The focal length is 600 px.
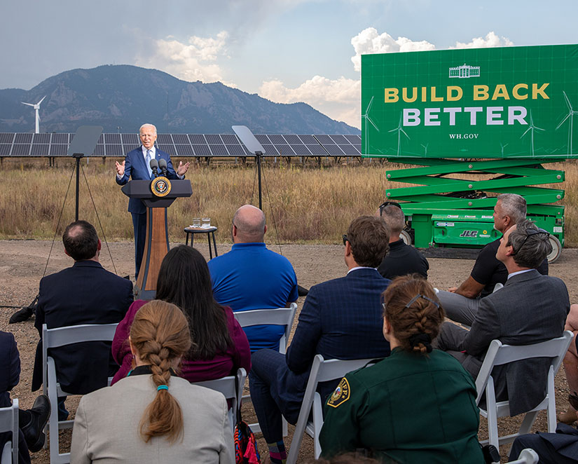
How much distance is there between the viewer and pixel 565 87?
8914 mm

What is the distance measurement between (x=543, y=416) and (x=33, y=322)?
181 inches

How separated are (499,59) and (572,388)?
665cm

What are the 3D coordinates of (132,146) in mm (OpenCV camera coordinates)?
(-7395, -4029, 28375)

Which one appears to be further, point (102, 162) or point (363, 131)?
point (102, 162)

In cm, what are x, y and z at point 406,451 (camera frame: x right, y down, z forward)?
(36, 67, 184)

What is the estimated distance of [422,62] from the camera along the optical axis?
9.35 metres

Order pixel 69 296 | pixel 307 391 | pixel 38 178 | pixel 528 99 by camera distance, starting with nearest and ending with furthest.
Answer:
pixel 307 391 < pixel 69 296 < pixel 528 99 < pixel 38 178

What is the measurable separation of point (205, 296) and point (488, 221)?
7.19 meters

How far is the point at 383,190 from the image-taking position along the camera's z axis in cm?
1338

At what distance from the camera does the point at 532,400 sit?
3045 millimetres

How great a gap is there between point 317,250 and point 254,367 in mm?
6798

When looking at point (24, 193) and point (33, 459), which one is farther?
point (24, 193)

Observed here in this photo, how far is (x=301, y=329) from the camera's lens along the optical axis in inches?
106

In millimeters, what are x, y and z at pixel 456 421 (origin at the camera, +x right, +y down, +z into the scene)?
(526, 595, 1883)

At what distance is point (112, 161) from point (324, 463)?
28.3 meters

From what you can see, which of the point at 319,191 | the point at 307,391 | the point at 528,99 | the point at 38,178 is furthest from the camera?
the point at 38,178

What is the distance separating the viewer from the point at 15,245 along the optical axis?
33.4 ft

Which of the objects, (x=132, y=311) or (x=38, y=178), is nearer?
(x=132, y=311)

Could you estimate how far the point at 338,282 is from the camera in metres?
2.73

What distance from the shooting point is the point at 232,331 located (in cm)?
273

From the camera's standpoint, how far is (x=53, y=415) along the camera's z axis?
9.73ft

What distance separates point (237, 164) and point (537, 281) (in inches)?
953
